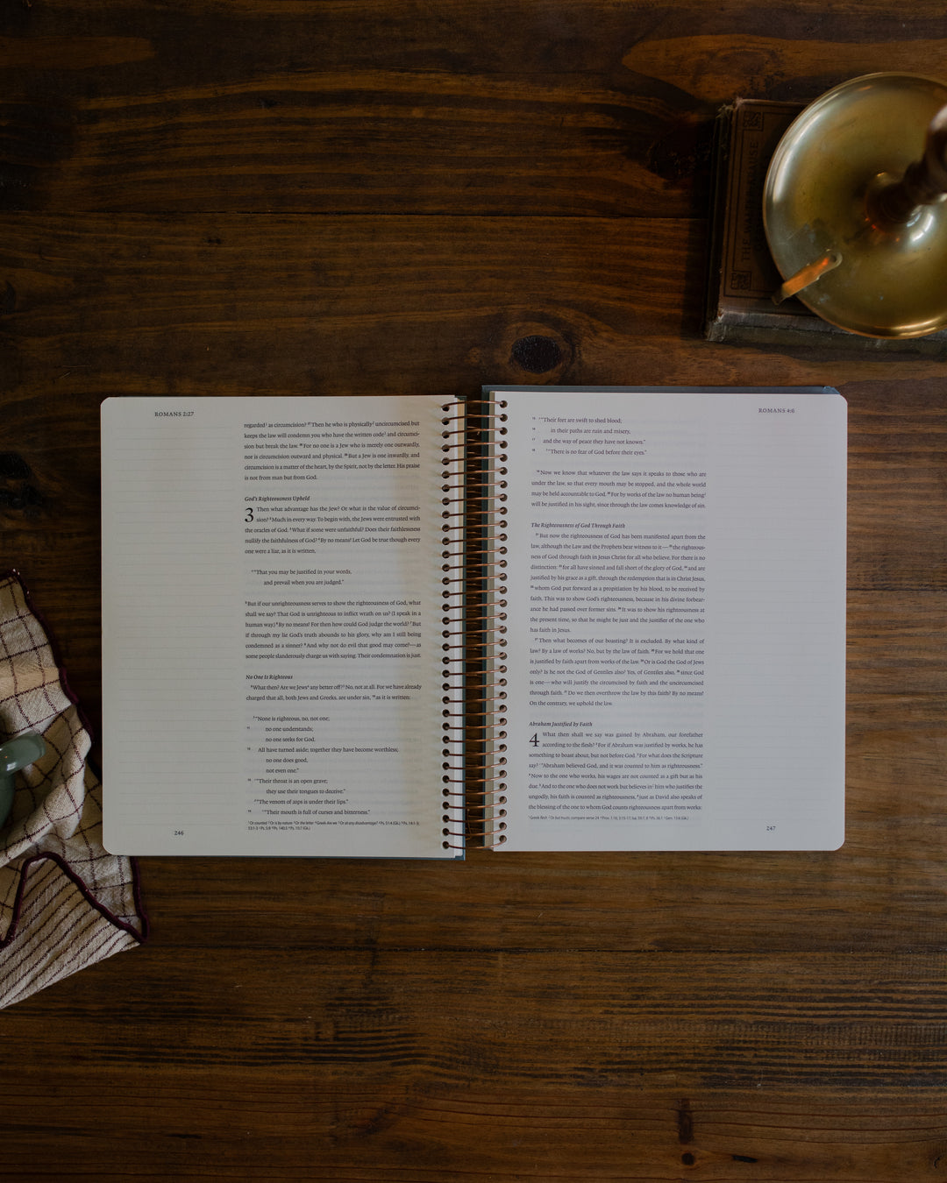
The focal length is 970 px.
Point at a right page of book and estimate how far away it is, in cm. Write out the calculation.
Position in the image: (675, 619)
Edge pixels: (668, 849), (679, 392)
Size in the image = √((679 - 668)² + (849 - 392)²) = 457 px
Physical size ≈ 22.8 cm
Distance = focal length × physical size / size in the image = 970 × 22.8 / 457 = 48.4 cm
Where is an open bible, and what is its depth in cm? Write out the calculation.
Position in the image: (475, 624)
Edge pixels: (108, 624), (842, 618)
Size in the image = √((842 - 108)² + (624 - 618)²) = 734 px
Physical size ≈ 36.6 cm
Distance = focal length × physical size / size in the image = 970 × 36.6 / 734 = 48.4 cm
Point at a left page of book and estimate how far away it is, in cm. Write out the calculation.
Position in the image: (276, 627)
Edge pixels: (269, 400), (287, 854)
Size in the image = √((287 - 269)² + (854 - 400)²) = 454 px
Physical size ≈ 22.7 cm
Distance = focal length × physical size / size in the image = 970 × 22.7 / 454 = 48.5 cm
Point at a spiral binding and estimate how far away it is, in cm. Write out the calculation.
Position in the image: (452, 622)
Edge pixels: (452, 402), (452, 849)
Size in the image = 849 - 402 = 447 px
Physical size ≈ 22.1 cm
Distance = focal length × physical size / size in the image = 970 × 22.1 / 447 = 48.0 cm
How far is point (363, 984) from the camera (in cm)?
49.1
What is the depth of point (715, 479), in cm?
48.5
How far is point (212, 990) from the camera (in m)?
0.49
